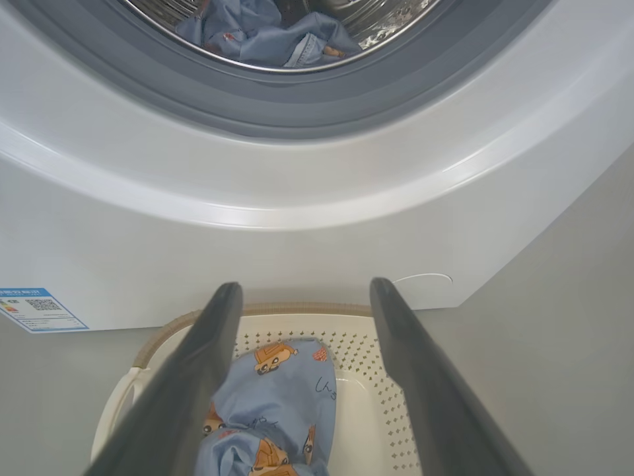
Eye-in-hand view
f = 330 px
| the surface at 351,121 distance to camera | 23 centimetres |
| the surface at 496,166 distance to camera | 26 centimetres |
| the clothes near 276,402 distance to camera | 32 centimetres |
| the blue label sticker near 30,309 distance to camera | 34 centimetres |
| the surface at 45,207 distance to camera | 22 centimetres |
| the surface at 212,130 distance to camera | 21 centimetres |
